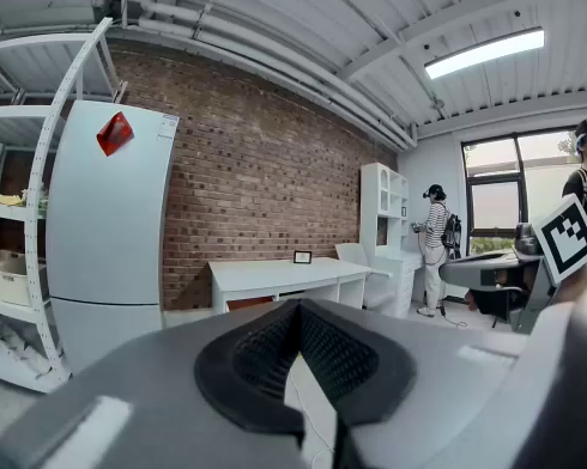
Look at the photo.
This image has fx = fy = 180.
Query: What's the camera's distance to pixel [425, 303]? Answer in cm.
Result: 234.8
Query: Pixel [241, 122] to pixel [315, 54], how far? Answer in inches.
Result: 47.5
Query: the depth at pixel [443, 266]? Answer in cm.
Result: 19.5
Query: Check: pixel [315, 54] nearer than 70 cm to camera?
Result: No.
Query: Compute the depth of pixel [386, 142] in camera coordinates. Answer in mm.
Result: 2738
